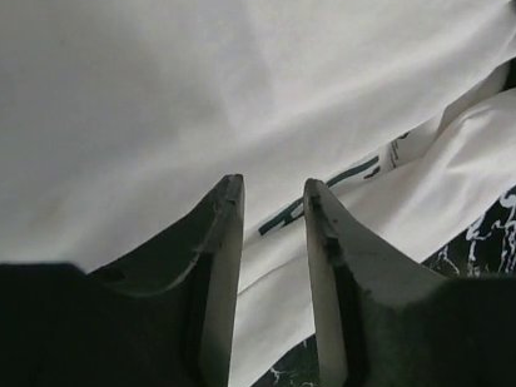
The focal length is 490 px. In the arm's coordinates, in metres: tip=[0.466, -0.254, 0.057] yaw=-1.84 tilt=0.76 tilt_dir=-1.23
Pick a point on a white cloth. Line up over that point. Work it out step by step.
White cloth: at (257, 0)
Spot straight below the gripper: (210, 141)
Offset right in the image ≈ 0.019 m
Offset up in the image ≈ 0.049 m
Image right, in the arm's axes = (cos(yaw), sin(yaw)) = (cos(-1.84), sin(-1.84)) = (-0.266, -0.964)
Image up, in the arm's axes = (-sin(yaw), cos(yaw)) = (0.964, -0.266)
Move = offset right * image right + offset up * image up = 0.019 * (-0.266, -0.964) + 0.049 * (0.964, -0.266) = (0.042, -0.031) m
Target = tip + move = (0.466, -0.254) + (0.042, -0.031) = (0.508, -0.285) m
Length of the move = sqrt(0.042^2 + (-0.031)^2) = 0.052 m
Lined up already (within 0.02 m)? 0.052 >= 0.02, so no
